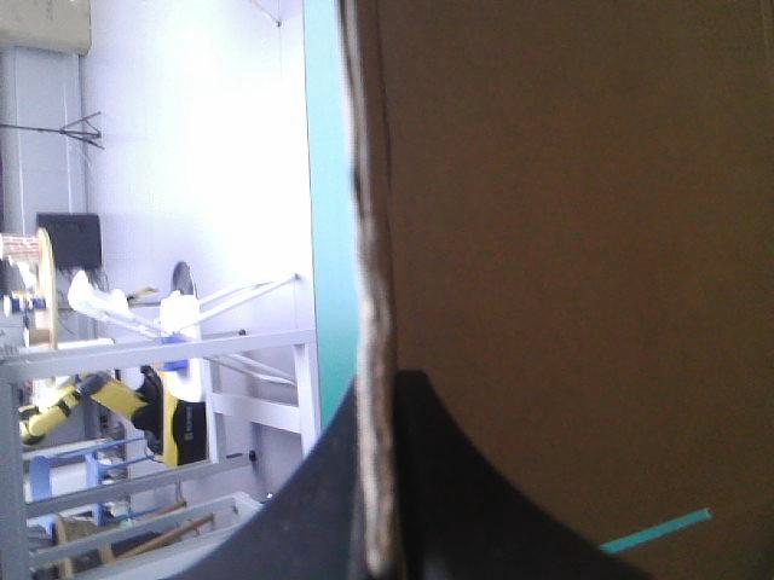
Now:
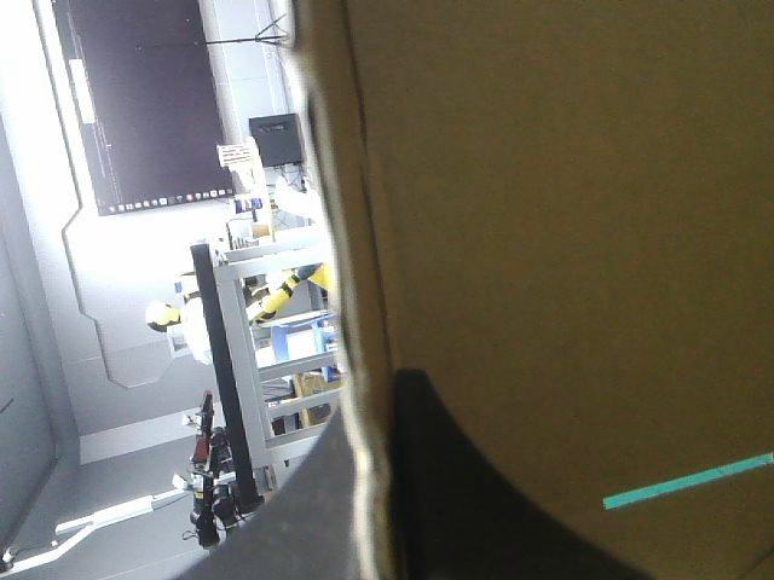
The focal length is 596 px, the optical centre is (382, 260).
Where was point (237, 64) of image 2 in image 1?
[32, 153]
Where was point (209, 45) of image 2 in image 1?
[4, 128]
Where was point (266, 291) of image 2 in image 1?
[35, 411]
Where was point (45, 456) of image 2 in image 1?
out of view
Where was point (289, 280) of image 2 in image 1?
[68, 397]
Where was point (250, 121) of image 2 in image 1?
[39, 215]
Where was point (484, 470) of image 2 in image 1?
on the gripper
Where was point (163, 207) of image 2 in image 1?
out of view
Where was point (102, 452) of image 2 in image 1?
out of view
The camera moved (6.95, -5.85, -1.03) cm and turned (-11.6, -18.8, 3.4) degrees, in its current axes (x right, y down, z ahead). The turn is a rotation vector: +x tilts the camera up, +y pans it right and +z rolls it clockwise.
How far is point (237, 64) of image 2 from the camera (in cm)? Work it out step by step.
Match in image 1: (32, 153)
Lens distortion: small
With the camera's turn undone = (32, 153) rotated by (11.6, 18.8, -3.4) degrees = (241, 58)
Parallax in y = 58 - 64 = -6 px, too small to triangulate
Depth ~ 519.1 cm
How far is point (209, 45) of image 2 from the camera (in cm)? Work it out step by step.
Match in image 1: (4, 128)
Lens distortion: small
With the camera's turn undone = (4, 128) rotated by (11.6, 18.8, -3.4) degrees = (215, 37)
Parallax in y = 37 - 45 = -8 px, too small to triangulate
Depth ~ 510.4 cm
